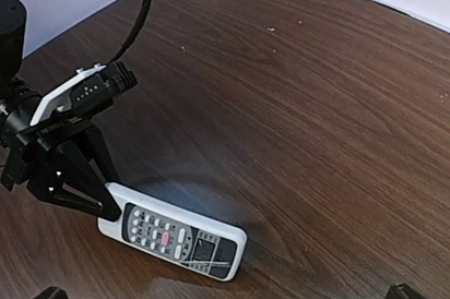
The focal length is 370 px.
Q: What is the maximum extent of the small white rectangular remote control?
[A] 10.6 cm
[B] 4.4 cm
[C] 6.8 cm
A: [A]
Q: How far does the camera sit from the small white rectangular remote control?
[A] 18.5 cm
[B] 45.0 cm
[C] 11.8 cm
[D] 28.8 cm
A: [D]
